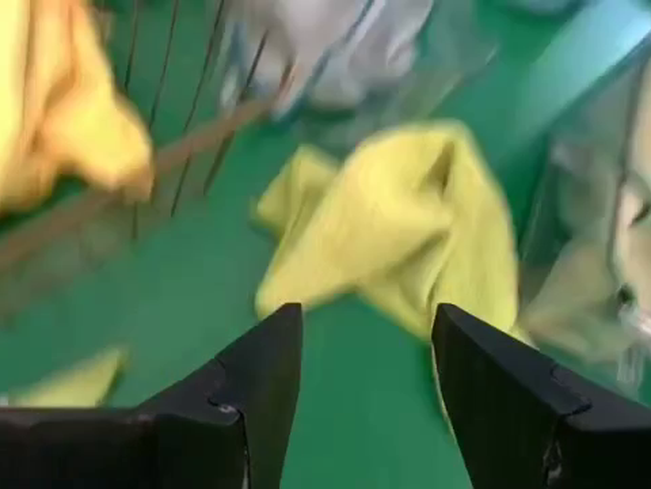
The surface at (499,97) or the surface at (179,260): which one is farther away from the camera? My answer is the surface at (499,97).
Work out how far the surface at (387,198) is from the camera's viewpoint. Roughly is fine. I'd estimate 0.25 m.
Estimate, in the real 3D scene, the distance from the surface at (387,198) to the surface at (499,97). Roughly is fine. The distance is about 0.22 m.
